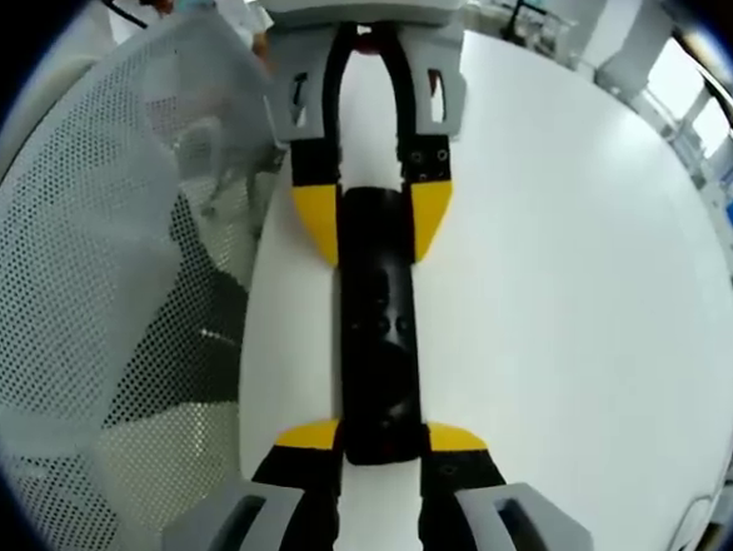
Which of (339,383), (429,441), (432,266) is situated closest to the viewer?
(429,441)

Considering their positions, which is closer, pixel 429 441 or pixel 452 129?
pixel 429 441

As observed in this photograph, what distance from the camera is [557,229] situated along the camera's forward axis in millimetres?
183

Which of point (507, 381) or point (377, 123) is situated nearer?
point (507, 381)

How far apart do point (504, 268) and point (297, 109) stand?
0.166m

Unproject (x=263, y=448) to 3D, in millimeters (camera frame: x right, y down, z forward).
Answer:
(-63, 101, 124)

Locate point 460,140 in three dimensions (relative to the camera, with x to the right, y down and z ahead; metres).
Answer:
(0.087, -0.128, 0.215)

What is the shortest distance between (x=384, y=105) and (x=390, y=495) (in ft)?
1.068

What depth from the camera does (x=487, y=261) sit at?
0.171 metres

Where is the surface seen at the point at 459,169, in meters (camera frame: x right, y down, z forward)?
(0.077, -0.090, 0.201)

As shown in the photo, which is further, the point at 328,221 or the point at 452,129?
the point at 328,221

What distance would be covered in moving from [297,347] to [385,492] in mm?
105

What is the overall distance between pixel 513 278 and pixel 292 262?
0.493 ft

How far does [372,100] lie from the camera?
0.767 ft

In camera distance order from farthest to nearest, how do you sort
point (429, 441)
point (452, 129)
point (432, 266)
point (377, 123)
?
1. point (377, 123)
2. point (432, 266)
3. point (452, 129)
4. point (429, 441)

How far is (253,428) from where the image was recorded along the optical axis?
12.7cm

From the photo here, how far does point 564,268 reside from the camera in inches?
6.72

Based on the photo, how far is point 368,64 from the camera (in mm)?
271

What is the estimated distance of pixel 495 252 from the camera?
174mm

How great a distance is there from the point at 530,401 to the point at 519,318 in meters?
0.058

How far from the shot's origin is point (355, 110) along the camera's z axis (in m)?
0.226

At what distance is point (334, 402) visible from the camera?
136 millimetres

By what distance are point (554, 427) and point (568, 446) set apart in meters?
0.026
